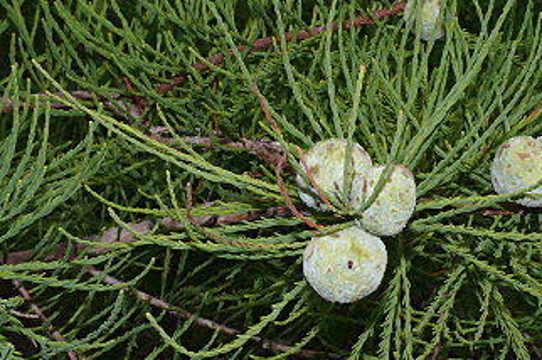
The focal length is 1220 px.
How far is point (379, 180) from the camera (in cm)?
30.8
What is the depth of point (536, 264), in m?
0.368
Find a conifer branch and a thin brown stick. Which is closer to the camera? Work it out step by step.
Conifer branch: pixel (201, 318), depth ≈ 45.9 cm
Thin brown stick: pixel (276, 39), depth ≈ 39.5 cm
Comparison: 39.5 < 45.9
Closer: thin brown stick
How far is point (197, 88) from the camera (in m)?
0.400
